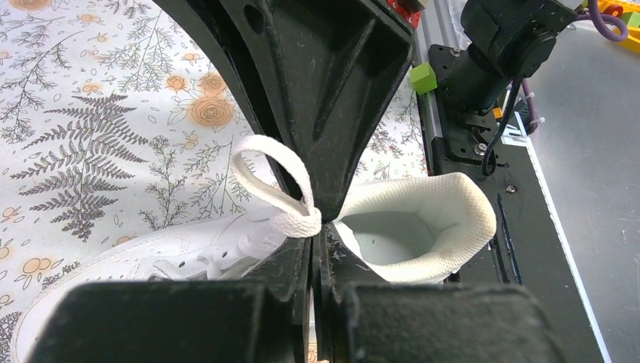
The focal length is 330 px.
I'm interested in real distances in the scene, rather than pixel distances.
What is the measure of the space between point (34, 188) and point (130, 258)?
14.9cm

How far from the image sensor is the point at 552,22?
28.6 centimetres

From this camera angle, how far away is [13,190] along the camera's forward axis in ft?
0.855

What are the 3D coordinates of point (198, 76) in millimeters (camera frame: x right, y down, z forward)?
(-137, -121, 361)

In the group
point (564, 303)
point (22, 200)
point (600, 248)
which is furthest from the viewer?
point (600, 248)

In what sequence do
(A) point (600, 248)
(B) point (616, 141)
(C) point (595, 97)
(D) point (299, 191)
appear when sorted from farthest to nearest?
(C) point (595, 97) → (B) point (616, 141) → (A) point (600, 248) → (D) point (299, 191)

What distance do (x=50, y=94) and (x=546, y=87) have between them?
2.023 feet

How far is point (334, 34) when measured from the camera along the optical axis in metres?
0.118

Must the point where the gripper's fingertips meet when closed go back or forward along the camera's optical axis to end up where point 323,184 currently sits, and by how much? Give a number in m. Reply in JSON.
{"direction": "back", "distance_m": 0.026}

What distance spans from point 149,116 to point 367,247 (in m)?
0.248

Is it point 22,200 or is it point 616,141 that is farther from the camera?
point 616,141

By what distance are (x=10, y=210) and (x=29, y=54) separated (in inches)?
7.31

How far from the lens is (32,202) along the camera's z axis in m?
0.259

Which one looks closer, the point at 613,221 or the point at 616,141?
the point at 613,221

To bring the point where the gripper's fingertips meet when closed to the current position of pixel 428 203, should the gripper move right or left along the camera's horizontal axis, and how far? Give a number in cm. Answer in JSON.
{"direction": "right", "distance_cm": 7.2}

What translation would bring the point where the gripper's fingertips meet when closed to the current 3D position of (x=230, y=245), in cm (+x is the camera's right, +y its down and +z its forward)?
(-5.0, 1.6, 3.5)

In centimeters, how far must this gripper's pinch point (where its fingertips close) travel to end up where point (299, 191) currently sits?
1.9

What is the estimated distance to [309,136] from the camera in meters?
0.117

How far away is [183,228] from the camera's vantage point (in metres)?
0.219

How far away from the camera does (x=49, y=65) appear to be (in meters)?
0.332

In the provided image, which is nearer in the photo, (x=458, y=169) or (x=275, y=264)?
(x=275, y=264)

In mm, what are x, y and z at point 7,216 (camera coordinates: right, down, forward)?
(-244, 25, 249)

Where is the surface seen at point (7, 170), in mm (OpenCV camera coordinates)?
(-262, -12, 268)

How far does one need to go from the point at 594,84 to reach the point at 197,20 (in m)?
0.610

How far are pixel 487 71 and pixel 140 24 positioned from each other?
0.406m

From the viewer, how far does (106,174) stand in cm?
28.2

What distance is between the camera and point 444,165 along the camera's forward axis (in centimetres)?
35.2
